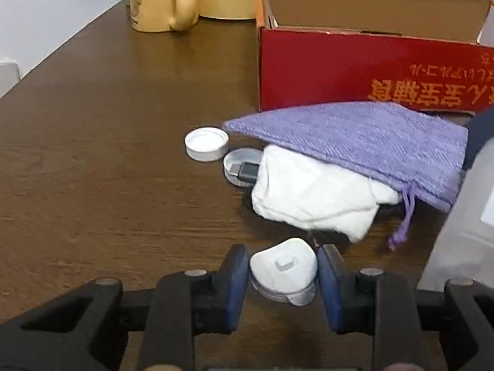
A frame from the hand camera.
How long is it, the white cloth in centimetres? Return JSON.
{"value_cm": 6.1}

Identify the one closer to the camera: the white cloth or the small white gadget. Return JSON.
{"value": "small white gadget"}

How far off is the white cloth at pixel (315, 193) from the small white gadget at pixel (283, 271) in centimetres? Return JSON.
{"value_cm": 7.1}

